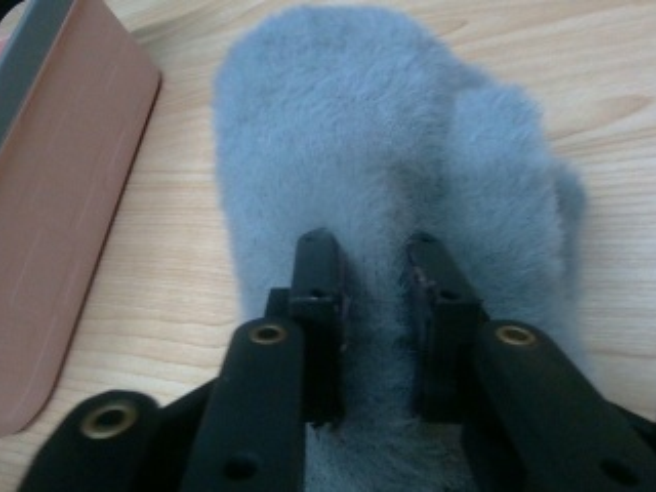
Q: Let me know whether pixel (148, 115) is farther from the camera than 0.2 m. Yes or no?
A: yes
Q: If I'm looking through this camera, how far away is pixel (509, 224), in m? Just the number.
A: 0.110
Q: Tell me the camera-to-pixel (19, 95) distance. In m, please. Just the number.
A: 0.201
